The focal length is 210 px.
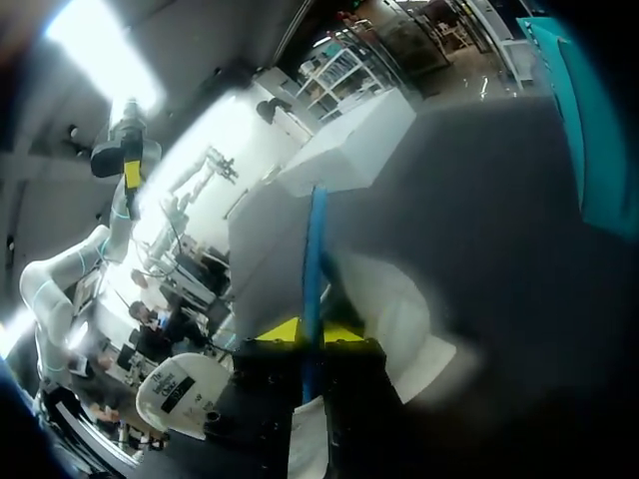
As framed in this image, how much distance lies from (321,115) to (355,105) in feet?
9.57

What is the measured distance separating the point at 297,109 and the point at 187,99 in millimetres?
2603

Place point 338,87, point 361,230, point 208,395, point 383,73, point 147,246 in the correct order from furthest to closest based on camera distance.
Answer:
point 338,87 → point 383,73 → point 147,246 → point 361,230 → point 208,395

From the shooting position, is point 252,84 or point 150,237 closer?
point 150,237

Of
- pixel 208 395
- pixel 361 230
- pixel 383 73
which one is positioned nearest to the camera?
pixel 208 395

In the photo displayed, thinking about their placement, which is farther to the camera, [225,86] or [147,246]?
[225,86]

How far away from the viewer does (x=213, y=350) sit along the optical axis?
219.3 centimetres

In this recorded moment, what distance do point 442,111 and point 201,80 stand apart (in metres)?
5.11

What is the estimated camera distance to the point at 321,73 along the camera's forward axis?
294.7 centimetres

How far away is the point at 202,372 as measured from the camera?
0.11 m

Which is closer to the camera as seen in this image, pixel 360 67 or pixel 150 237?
pixel 150 237

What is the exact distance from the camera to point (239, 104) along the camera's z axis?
3.80m

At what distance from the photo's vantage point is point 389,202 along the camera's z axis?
0.31 metres

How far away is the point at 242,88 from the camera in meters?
3.71

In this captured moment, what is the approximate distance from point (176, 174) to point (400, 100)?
154.5cm

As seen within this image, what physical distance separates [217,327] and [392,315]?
2.00 metres

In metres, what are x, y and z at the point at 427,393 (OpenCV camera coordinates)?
(0.089, 0.117, 0.113)

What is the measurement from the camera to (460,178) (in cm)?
21.9

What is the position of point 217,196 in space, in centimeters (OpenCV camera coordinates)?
(-199.9, -95.5, 400.8)

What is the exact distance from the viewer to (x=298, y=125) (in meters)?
4.44

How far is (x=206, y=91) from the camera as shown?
3347 millimetres

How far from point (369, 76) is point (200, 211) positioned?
13.378ft

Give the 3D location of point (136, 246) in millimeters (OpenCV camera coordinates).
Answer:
(-1589, 45, 1403)
